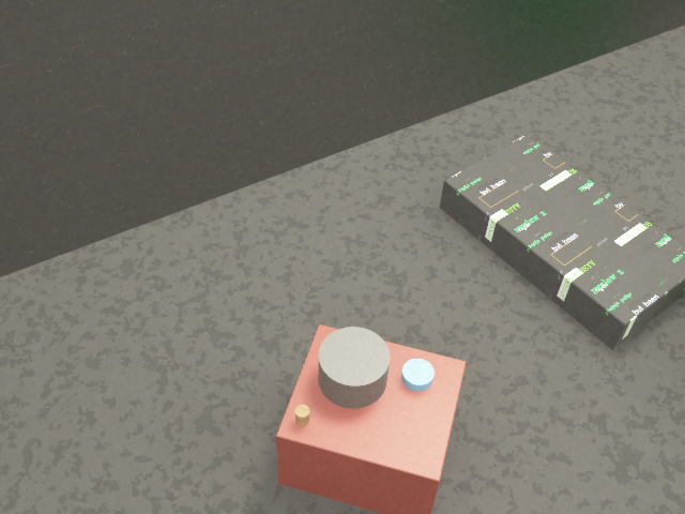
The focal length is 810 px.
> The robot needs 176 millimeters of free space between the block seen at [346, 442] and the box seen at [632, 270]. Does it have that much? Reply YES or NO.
NO
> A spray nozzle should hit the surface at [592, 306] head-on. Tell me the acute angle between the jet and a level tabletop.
roughly 1 degree
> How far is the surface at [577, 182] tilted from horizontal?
roughly 0 degrees
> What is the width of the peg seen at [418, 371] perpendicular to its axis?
roughly 18 millimeters
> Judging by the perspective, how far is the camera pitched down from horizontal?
roughly 48 degrees
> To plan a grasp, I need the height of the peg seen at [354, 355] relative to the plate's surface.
roughly 24 millimeters
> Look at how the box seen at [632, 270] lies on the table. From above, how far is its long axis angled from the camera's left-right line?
roughly 51 degrees
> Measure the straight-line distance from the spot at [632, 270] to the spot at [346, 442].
roughly 259 millimeters
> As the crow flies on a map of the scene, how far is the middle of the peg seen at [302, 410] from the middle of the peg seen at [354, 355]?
roughly 40 millimeters
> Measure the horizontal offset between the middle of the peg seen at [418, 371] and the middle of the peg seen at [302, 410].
roughly 73 millimeters
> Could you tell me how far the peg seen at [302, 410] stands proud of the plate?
roughly 10 millimeters
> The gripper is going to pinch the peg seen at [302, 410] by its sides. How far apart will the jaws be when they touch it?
roughly 8 millimeters
